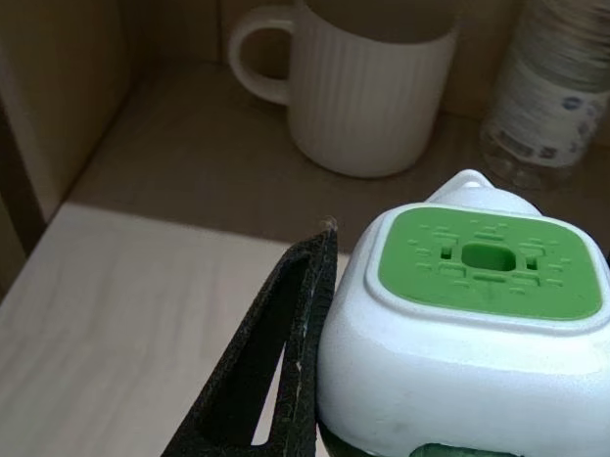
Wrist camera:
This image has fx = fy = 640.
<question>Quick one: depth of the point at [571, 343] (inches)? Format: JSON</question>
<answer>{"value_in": 2.9}</answer>
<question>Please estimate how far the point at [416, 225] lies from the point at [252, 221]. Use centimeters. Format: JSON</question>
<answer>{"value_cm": 26.9}</answer>
